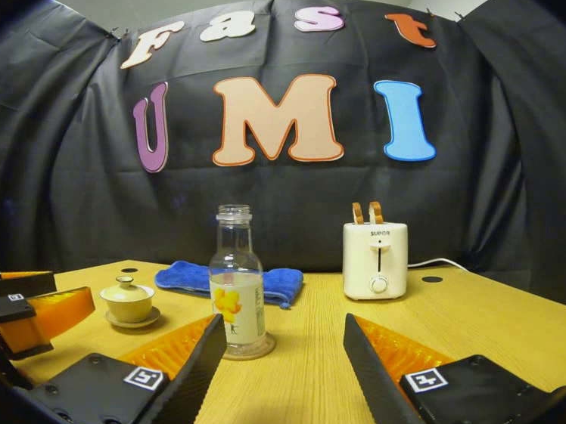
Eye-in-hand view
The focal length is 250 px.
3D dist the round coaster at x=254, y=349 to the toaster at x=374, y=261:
27.7 centimeters
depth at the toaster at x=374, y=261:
41.8 centimeters
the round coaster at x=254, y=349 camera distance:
26.6 centimeters
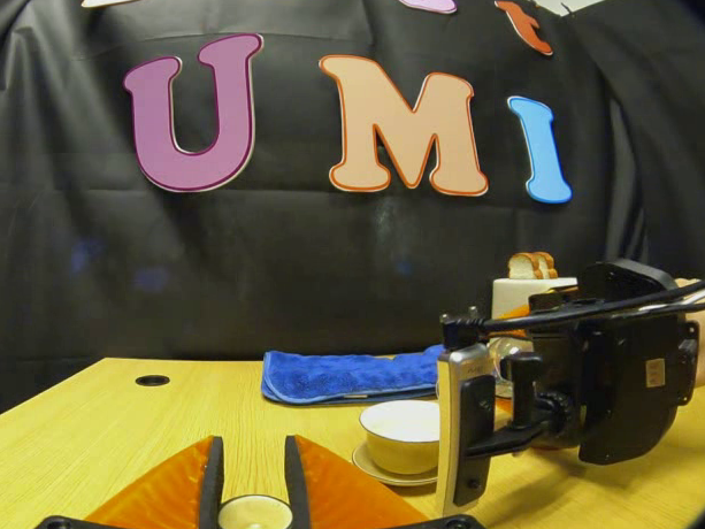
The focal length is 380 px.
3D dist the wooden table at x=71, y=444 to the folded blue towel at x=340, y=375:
31.6 centimeters
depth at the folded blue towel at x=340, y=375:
43.3 centimeters
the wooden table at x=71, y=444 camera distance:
22.3 centimeters
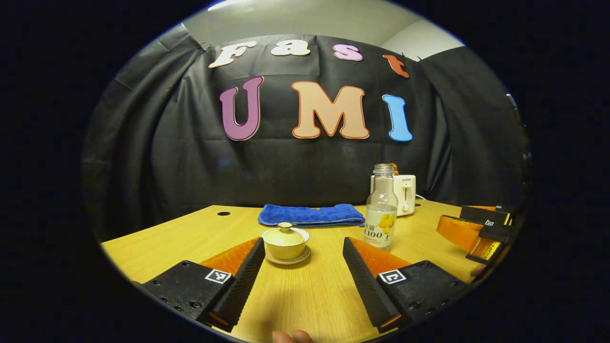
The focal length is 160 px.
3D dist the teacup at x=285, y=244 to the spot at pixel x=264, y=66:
87.1 centimeters
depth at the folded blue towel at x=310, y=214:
43.9 centimeters
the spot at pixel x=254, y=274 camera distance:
9.6 centimeters
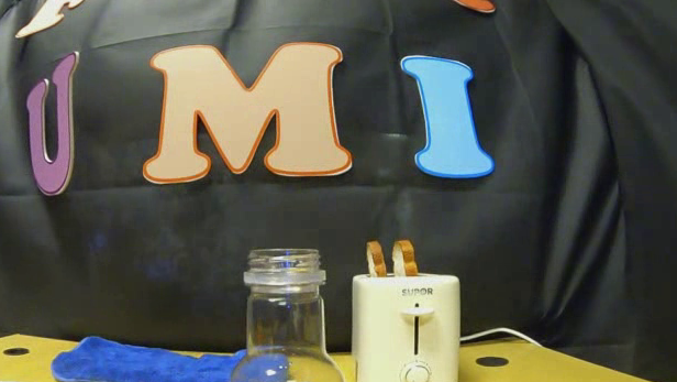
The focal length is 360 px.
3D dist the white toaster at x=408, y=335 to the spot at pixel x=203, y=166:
45.4 centimeters
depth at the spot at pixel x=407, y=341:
35.6 centimeters
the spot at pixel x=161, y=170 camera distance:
57.7 centimeters
